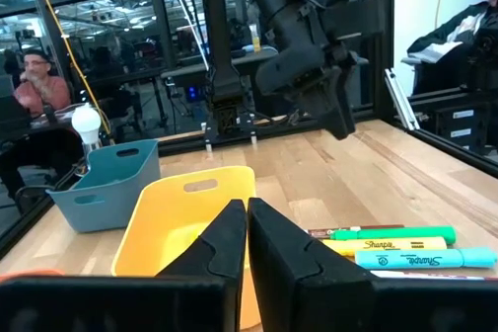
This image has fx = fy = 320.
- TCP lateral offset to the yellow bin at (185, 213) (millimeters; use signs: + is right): -56
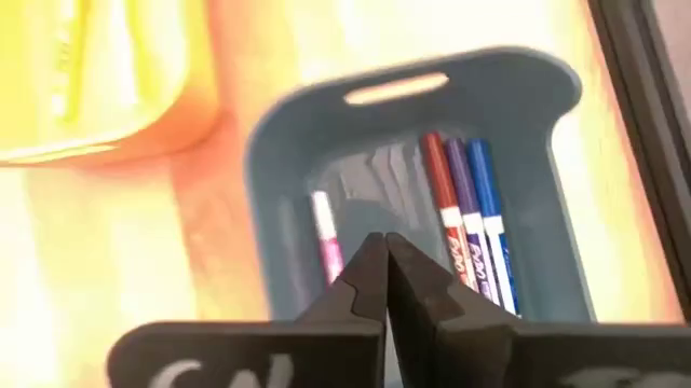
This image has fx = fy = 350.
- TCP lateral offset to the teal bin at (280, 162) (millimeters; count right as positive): -40
